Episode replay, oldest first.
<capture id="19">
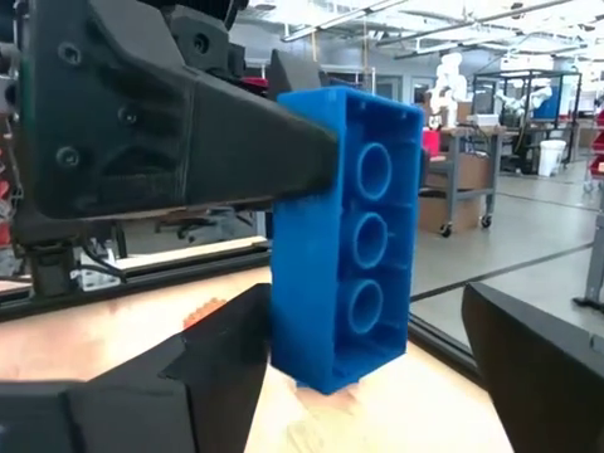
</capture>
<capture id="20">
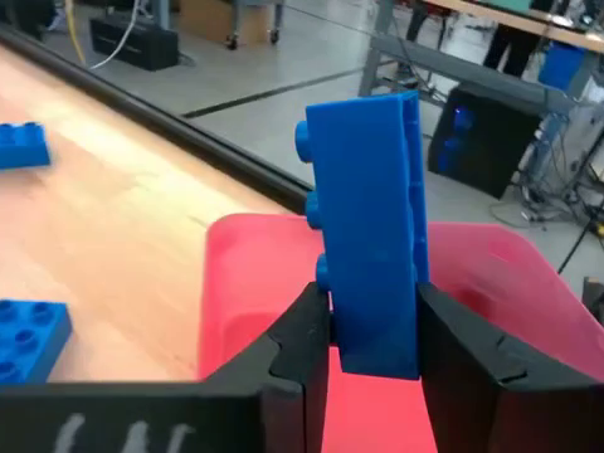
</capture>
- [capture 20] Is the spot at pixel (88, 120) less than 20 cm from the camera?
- No
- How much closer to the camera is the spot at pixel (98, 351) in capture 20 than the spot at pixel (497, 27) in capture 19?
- 473 cm
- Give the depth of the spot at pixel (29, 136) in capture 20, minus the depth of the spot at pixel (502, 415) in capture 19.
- 24 cm
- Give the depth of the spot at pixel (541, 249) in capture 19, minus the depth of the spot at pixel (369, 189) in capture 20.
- 305 cm
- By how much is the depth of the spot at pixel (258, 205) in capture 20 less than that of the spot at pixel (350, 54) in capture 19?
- 479 cm
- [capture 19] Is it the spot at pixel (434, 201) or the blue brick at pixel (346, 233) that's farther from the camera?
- The spot at pixel (434, 201)
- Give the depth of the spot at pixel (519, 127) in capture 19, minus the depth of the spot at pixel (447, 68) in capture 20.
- 295 cm
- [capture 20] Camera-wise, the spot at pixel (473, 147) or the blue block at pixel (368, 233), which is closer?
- The blue block at pixel (368, 233)
